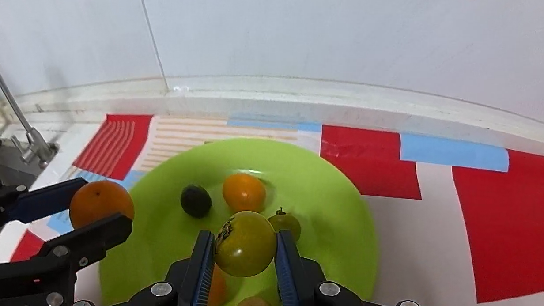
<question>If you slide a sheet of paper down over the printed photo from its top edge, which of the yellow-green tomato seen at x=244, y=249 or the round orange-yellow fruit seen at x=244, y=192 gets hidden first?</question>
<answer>The round orange-yellow fruit</answer>
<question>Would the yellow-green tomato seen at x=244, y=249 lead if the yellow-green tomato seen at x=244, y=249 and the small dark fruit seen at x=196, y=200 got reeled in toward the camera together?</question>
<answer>Yes</answer>
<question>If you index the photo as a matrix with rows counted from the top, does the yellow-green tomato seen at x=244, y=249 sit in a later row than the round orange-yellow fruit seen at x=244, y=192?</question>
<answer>Yes</answer>
